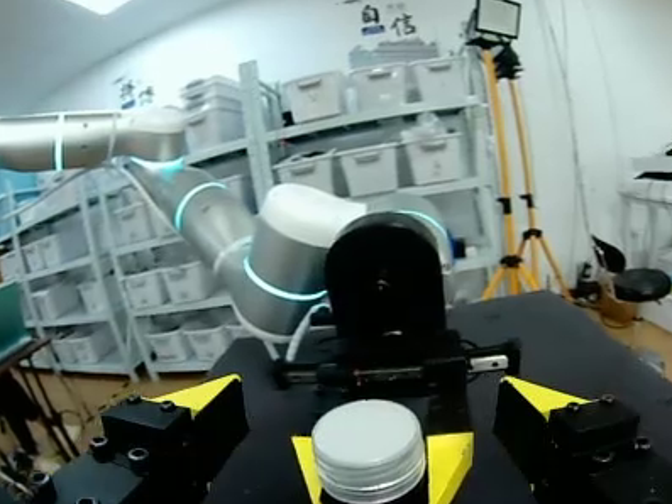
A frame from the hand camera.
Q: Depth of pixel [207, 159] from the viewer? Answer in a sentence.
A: The estimated depth of pixel [207, 159] from the camera is 81.8 in.
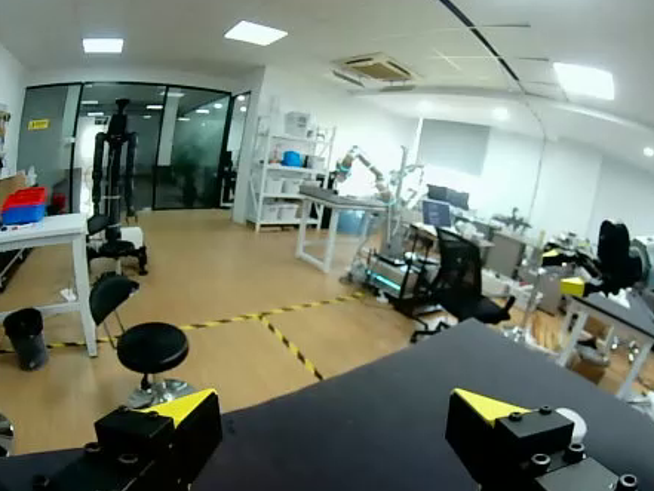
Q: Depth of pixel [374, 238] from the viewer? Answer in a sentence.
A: The estimated depth of pixel [374, 238] from the camera is 188.4 in.
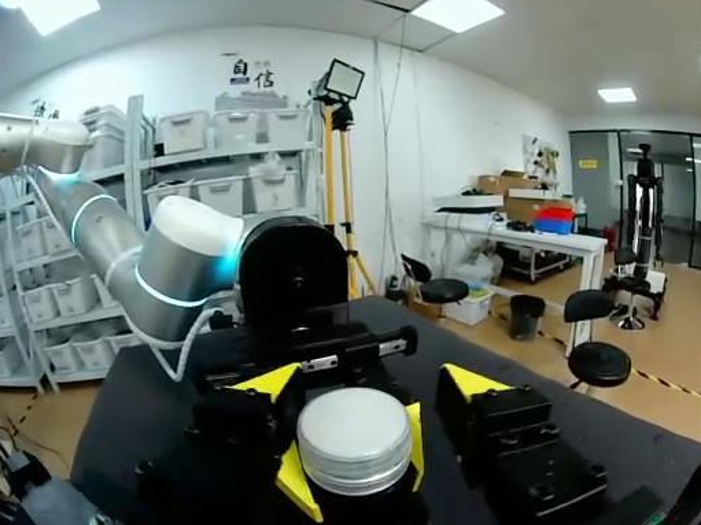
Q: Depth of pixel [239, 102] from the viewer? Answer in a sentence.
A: The estimated depth of pixel [239, 102] from the camera is 73.7 in.
